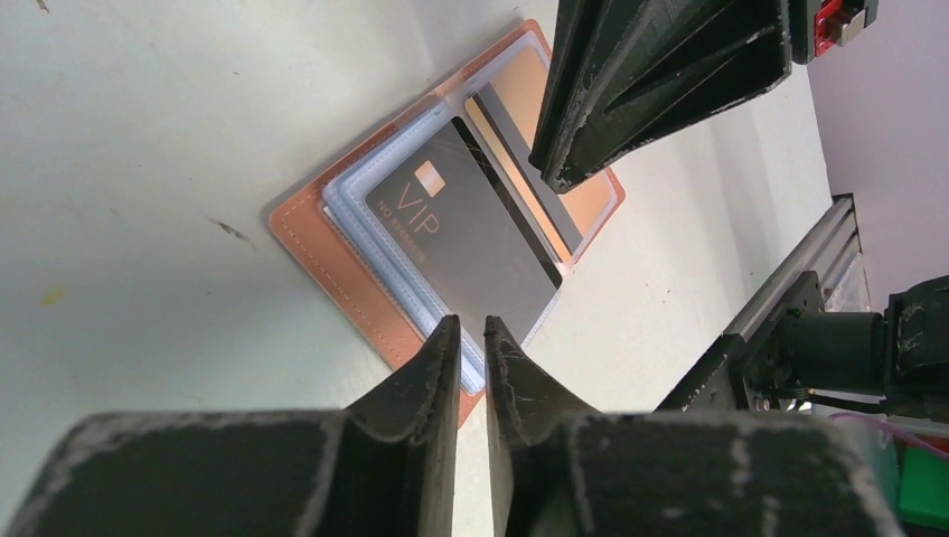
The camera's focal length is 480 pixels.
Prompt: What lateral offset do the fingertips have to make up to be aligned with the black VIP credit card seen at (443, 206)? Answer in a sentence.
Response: Centering the tool tip on the black VIP credit card seen at (443, 206) calls for a sideways translation of 1.0 centimetres to the left.

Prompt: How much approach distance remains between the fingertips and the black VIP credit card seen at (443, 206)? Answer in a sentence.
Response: The along-axis distance from the fingertips to the black VIP credit card seen at (443, 206) works out to 4.7 centimetres.

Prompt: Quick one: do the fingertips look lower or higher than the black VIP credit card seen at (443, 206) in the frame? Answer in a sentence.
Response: The fingertips are lower in the frame.

